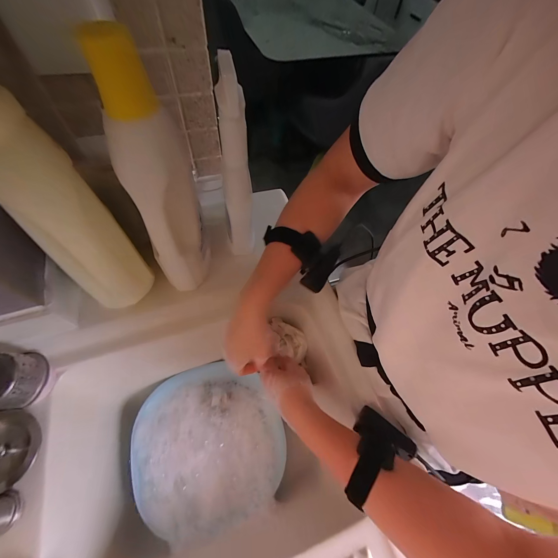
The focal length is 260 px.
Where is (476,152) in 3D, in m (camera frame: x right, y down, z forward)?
(0.124, -0.079, 0.165)

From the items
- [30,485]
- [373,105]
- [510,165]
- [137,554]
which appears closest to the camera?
[510,165]

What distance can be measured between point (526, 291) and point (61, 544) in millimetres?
537

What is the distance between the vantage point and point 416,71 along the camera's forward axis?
18.9cm

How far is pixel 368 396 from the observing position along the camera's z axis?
374mm

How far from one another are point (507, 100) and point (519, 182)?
47 millimetres

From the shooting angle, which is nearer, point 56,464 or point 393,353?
point 393,353

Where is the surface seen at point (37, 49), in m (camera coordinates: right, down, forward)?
(-0.258, -0.245, 0.281)

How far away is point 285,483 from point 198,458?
15.7cm

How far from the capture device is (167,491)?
392mm

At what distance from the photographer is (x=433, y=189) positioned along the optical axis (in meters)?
0.20

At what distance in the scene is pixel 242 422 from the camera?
47.0cm

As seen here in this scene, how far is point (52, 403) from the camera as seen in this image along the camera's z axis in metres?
0.36

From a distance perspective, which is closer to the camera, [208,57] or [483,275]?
[483,275]

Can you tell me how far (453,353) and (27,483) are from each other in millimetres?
485

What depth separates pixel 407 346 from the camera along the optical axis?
23.6 cm

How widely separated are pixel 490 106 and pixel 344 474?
1.096ft

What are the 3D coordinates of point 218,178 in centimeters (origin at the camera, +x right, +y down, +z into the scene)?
(-11.1, -18.6, 48.4)

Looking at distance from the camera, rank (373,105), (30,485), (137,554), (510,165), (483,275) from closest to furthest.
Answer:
(510,165) < (483,275) < (373,105) < (30,485) < (137,554)

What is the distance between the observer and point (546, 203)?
14.0 cm

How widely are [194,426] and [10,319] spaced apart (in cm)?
30.5

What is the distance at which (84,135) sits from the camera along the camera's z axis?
36.2 centimetres

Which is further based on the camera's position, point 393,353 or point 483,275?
point 393,353
